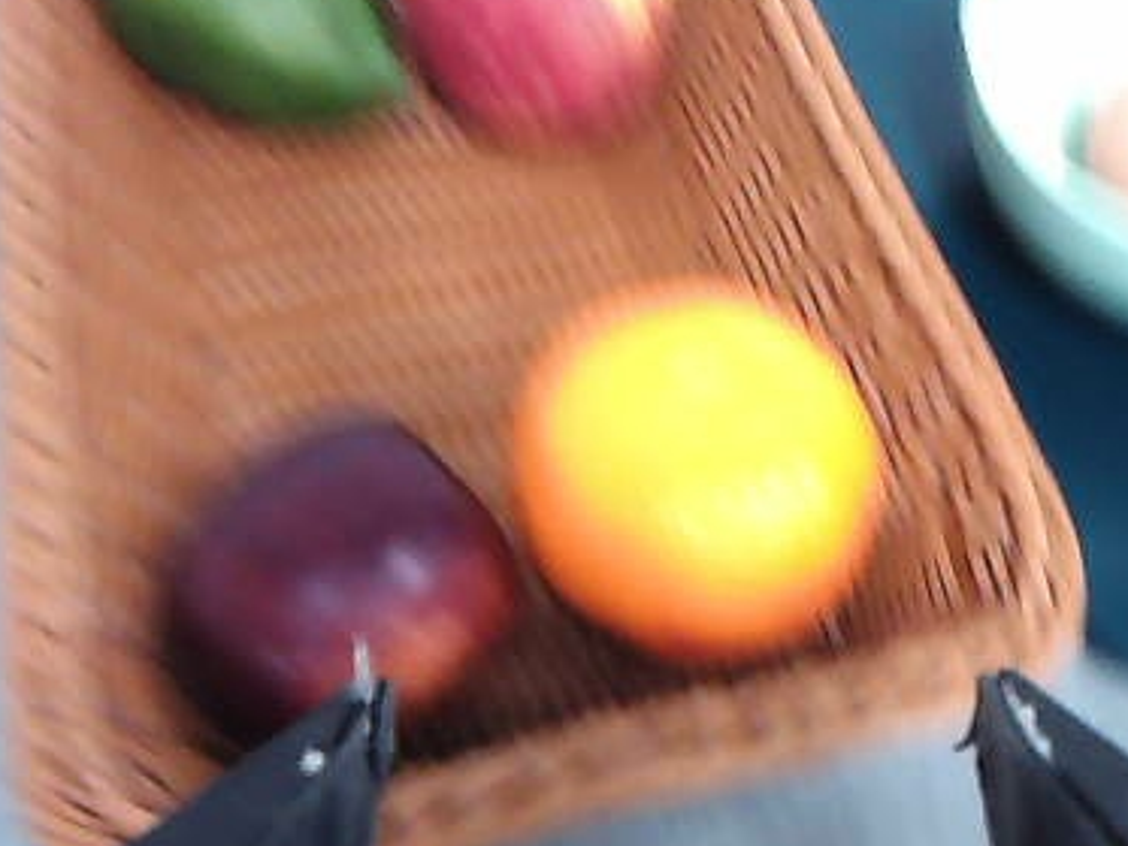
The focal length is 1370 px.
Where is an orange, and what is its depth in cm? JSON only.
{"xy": [697, 448], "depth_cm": 26.5}
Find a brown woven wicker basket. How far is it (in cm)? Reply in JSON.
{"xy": [213, 282], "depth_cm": 35.4}
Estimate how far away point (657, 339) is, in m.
0.284
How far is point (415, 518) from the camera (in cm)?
25.6
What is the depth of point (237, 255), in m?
0.361
